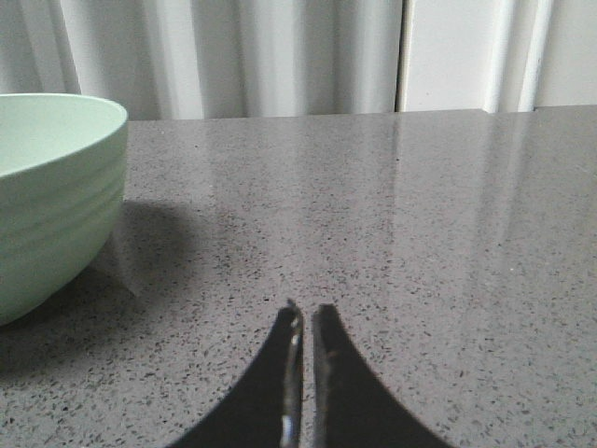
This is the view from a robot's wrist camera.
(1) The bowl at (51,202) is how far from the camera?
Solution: 7.9 inches.
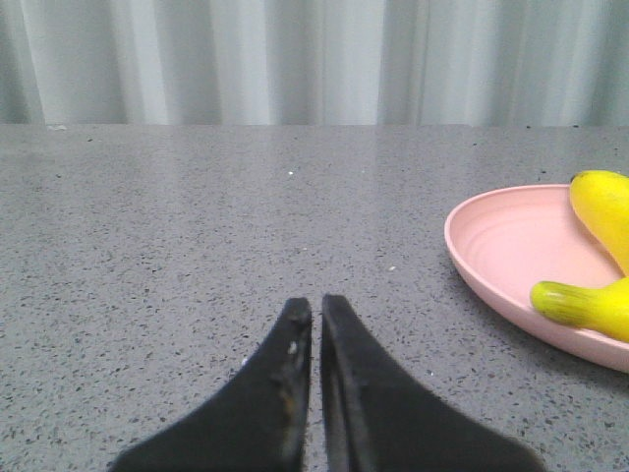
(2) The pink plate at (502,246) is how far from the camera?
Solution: 13.0 inches.
